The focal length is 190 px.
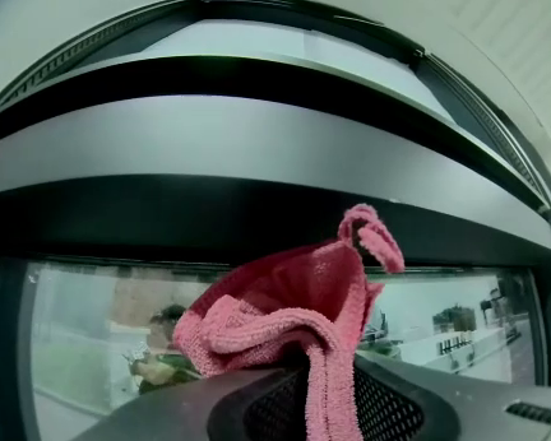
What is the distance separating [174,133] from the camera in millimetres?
78

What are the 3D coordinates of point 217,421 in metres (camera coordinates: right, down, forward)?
(-0.020, 0.052, 0.036)

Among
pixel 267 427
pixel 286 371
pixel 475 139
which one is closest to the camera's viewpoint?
pixel 267 427

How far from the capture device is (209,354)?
7.6 centimetres

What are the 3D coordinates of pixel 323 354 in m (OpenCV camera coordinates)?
(0.018, 0.057, 0.067)

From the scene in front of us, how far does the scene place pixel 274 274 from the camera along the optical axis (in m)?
0.096

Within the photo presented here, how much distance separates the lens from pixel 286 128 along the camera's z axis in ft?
0.276

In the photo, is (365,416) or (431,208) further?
(431,208)

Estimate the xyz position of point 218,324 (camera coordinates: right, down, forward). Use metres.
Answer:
(-0.027, 0.044, 0.077)

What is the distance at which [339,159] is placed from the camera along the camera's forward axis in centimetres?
7.9

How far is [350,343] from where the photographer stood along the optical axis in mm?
71

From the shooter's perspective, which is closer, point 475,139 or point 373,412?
point 373,412

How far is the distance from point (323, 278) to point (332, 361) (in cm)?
4.0

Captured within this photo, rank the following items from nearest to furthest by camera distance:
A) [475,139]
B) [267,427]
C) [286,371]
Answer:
[267,427], [286,371], [475,139]

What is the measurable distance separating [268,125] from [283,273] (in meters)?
0.069

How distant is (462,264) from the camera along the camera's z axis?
135mm

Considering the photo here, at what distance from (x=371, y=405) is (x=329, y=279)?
61 mm

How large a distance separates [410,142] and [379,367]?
12.3 centimetres

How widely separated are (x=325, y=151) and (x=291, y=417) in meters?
0.117

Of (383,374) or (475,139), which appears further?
(475,139)

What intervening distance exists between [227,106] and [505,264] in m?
0.332

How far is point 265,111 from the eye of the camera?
8.8 centimetres

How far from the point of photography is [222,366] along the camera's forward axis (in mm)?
74
